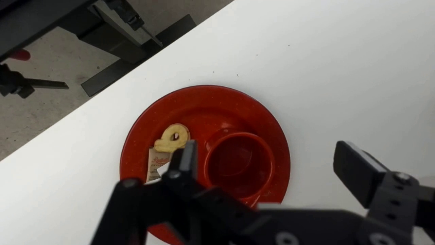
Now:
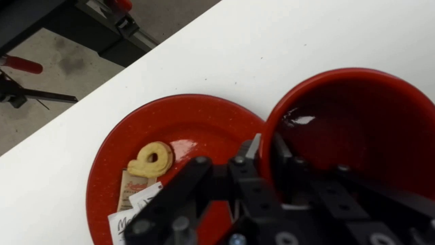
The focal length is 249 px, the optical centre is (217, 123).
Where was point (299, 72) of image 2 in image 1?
[285, 66]
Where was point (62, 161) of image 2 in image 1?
[89, 144]
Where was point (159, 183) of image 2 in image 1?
hidden
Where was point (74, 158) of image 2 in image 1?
[101, 141]
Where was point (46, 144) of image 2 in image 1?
[72, 131]
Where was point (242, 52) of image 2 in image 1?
[242, 50]
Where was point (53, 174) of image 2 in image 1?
[81, 156]
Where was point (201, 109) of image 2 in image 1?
[213, 96]
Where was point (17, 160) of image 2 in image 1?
[44, 147]
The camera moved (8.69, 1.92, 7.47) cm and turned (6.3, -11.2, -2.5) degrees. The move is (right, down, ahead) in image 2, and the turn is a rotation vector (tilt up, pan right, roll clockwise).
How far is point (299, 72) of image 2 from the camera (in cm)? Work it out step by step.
In image 1: (285, 66)
Lens distortion: small
Corrected for the turn = (285, 66) rotated by (-6.3, 11.2, 2.5) degrees = (341, 95)
Disparity in x = 341 - 299 = 42 px
Pixels from centre = 341 - 217 = 124 px
Depth = (focal length * move right - pixels from centre * move ahead) / disparity = (249 * 8.69 - 124 * 7.47) / 42 = (2163.81 - 926.28) / 42 = 1237.53 / 42 = 29.5 cm
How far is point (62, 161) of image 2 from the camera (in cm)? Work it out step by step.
In image 1: (89, 144)
Lens distortion: small
Corrected for the turn = (89, 144) rotated by (-6.3, 11.2, 2.5) degrees = (143, 165)
Disparity in x = 143 - 62 = 81 px
Pixels from centre = 143 - 217 = -74 px
Depth = (focal length * move right - pixels from centre * move ahead) / disparity = (249 * 8.69 - (-74) * 7.47) / 81 = (2163.81 - (-552.78)) / 81 = 2716.59 / 81 = 33.5 cm
